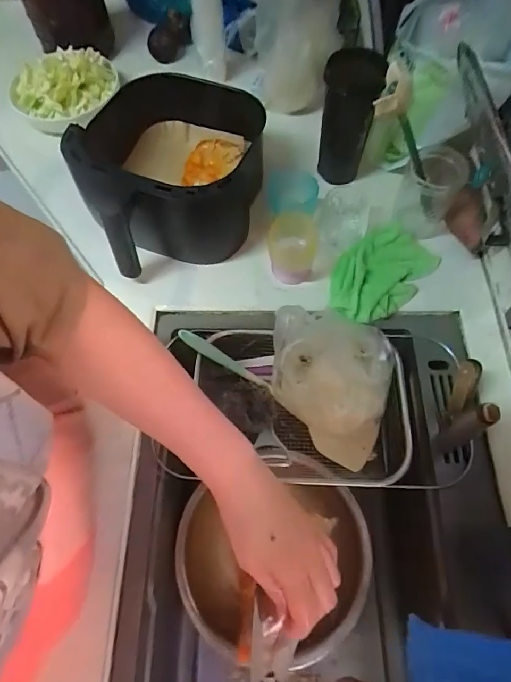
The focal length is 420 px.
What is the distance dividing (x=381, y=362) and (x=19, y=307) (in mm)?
436

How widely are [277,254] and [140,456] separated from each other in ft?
1.158

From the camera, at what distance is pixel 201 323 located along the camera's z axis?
624 mm

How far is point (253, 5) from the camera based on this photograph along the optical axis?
73.3cm

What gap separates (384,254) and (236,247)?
229 mm

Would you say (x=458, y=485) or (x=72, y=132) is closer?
(x=458, y=485)

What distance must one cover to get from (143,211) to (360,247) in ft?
1.047

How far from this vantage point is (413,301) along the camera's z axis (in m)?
0.619

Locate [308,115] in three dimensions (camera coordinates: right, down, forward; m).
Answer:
(0.099, -0.418, 0.767)

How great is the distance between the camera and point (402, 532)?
69.3 cm

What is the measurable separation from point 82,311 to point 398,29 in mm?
615

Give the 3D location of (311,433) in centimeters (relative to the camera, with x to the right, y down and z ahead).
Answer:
(7.9, 13.1, 58.9)

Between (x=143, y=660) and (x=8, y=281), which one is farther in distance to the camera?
(x=143, y=660)

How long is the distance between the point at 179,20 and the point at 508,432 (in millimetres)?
965

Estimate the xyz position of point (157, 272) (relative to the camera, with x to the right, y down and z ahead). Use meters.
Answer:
(-0.152, -0.107, 0.642)

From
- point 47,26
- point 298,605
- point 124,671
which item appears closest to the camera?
point 298,605

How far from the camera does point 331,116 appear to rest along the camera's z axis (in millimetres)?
614

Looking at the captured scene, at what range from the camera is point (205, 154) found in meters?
0.681

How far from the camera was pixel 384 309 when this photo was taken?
60.0 cm

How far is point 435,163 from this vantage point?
0.620 m

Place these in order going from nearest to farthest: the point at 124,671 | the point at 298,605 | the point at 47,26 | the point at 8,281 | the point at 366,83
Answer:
the point at 8,281, the point at 298,605, the point at 124,671, the point at 366,83, the point at 47,26

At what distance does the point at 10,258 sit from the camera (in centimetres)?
27.6
